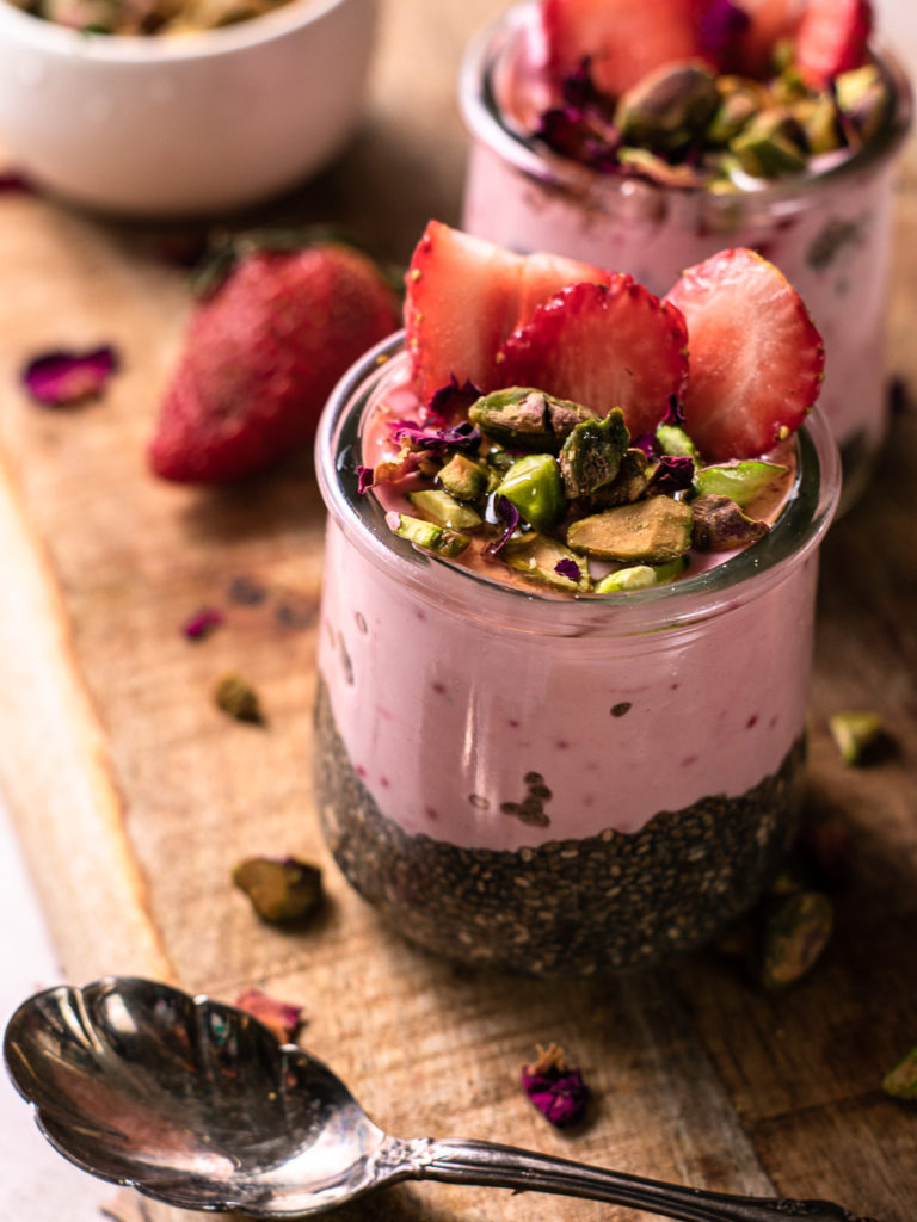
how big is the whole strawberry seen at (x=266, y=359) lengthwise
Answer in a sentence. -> It measures roughly 5.6 cm.
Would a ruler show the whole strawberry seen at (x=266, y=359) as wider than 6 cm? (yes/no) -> no
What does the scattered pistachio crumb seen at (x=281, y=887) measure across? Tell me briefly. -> Best guess: 1.0 cm.
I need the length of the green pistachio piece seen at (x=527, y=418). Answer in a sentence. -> I make the green pistachio piece seen at (x=527, y=418) about 1.7 cm.
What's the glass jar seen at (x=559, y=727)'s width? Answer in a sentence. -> It measures about 6.9 cm.
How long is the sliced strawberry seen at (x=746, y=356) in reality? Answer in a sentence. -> I'd guess 2.8 cm.
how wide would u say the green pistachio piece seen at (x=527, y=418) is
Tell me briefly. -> 0.8 cm, roughly.
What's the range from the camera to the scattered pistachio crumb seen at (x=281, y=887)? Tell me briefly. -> 34.5 cm, roughly.
